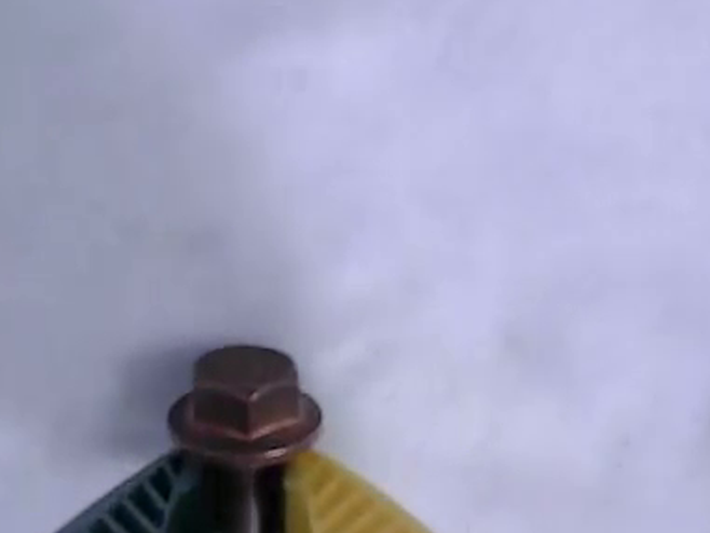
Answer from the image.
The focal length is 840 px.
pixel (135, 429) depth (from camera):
121 mm
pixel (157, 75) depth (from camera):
109 mm
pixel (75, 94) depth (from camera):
108 mm
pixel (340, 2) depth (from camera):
111 mm
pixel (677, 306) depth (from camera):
129 mm
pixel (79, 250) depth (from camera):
113 mm
